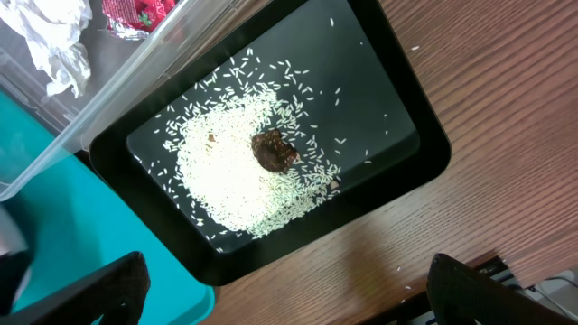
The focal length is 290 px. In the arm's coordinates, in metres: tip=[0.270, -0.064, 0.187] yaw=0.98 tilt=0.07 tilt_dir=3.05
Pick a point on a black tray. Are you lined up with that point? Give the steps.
Black tray: pixel (410, 152)
Going straight down, the gripper lands at: (295, 125)
Gap right in the picture ≈ 0.109 m
Gap up in the picture ≈ -0.024 m
Picture right, in the arm's axes = (cos(yaw), sin(yaw)) = (cos(0.98), sin(0.98)) = (0.557, 0.830)
Picture up, in the arm's axes = (-sin(yaw), cos(yaw)) = (-0.830, 0.557)
Move = gap right · picture right + gap up · picture up = 0.109 · (0.557, 0.830) + (-0.024) · (-0.830, 0.557) = (0.081, 0.077) m
New position = tip + move = (0.270, -0.064) + (0.081, 0.077) = (0.351, 0.013) m
Length of the move = √(0.081² + 0.077²) = 0.112 m
Lined up (within 0.02 m)? 0.112 ≥ 0.02, so no
